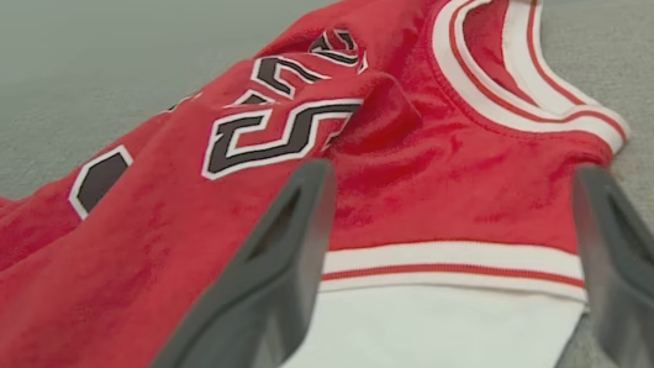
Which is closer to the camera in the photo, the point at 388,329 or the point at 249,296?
the point at 249,296

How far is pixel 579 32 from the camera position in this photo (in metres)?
0.319

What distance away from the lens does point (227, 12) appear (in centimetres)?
74.5

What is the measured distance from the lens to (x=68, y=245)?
22.4cm

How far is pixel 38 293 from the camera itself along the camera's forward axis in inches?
8.34

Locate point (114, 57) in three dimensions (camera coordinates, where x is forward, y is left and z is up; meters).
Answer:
(0.839, 0.269, 0.166)

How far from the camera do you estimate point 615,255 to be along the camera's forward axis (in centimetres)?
8.0

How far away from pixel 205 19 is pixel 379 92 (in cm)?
55.5

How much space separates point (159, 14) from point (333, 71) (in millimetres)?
565

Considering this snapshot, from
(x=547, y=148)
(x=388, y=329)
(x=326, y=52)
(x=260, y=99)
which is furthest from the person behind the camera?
(x=326, y=52)

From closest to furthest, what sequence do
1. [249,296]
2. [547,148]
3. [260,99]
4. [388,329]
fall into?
[249,296] < [388,329] < [547,148] < [260,99]

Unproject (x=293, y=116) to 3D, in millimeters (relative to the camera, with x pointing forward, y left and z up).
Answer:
(235, 12, 26)

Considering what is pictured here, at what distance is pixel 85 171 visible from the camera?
274mm

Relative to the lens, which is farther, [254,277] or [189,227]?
[189,227]

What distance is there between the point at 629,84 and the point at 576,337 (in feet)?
0.474

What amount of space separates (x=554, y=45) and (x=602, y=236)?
260 millimetres

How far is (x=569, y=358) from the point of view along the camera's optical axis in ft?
0.564

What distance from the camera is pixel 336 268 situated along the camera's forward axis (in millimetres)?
222

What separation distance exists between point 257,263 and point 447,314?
120mm

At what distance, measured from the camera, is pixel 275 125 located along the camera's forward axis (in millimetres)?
234

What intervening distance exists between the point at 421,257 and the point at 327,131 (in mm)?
61

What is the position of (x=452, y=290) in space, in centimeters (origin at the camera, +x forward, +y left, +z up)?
(19.8, -4.1, -3.6)

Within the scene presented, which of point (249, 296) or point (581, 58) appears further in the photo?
point (581, 58)
